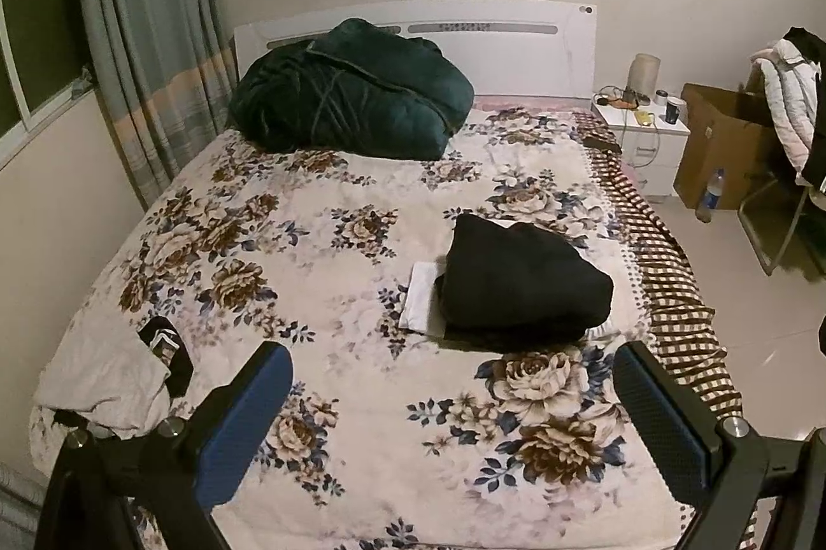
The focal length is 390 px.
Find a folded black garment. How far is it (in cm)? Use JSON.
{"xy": [521, 284], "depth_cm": 70.9}
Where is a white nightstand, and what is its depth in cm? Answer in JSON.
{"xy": [644, 135], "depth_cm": 161.3}
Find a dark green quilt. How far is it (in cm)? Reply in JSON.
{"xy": [352, 93], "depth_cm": 132.4}
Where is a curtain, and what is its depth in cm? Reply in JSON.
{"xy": [142, 20], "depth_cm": 106.9}
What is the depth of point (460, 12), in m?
1.599
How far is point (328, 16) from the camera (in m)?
1.624
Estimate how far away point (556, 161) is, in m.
1.301
